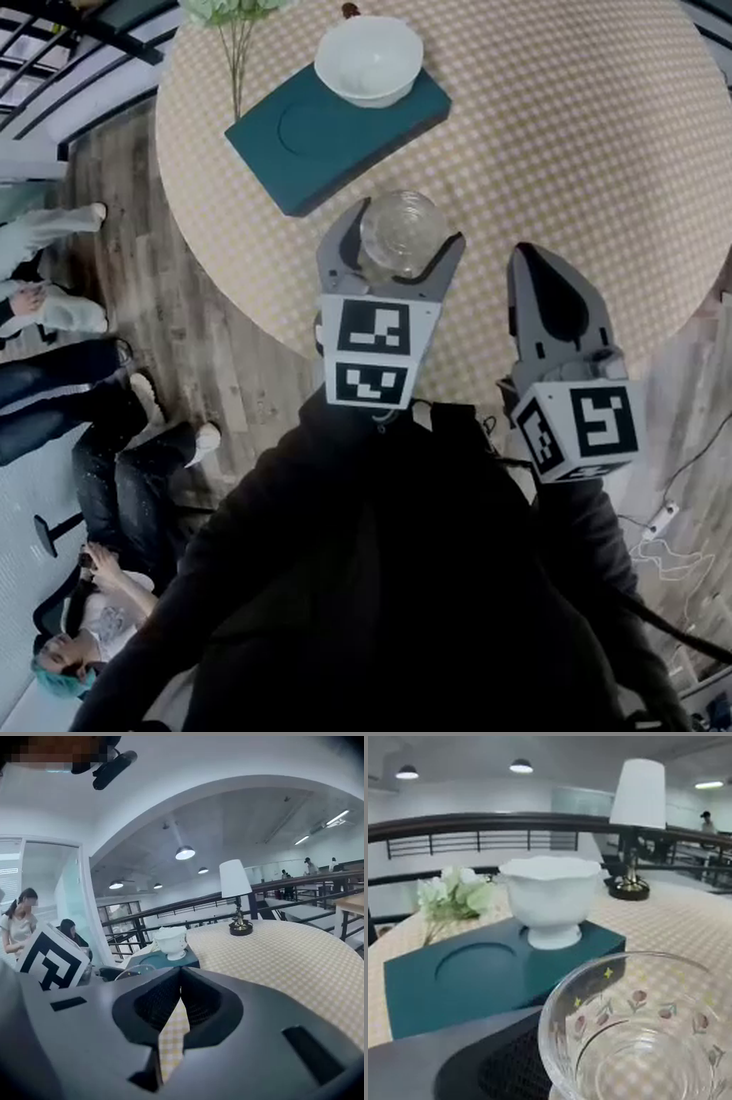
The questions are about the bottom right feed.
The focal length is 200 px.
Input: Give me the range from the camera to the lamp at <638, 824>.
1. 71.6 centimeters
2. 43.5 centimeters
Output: 2. 43.5 centimeters
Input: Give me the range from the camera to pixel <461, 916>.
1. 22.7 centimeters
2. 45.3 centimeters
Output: 2. 45.3 centimeters
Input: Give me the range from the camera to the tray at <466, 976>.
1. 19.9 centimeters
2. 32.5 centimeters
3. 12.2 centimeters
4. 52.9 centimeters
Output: 1. 19.9 centimeters
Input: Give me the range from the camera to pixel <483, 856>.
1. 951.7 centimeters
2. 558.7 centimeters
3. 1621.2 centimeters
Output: 2. 558.7 centimeters
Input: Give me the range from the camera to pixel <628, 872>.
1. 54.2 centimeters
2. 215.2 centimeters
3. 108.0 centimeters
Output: 1. 54.2 centimeters
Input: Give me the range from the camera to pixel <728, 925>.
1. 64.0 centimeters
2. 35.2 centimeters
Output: 2. 35.2 centimeters
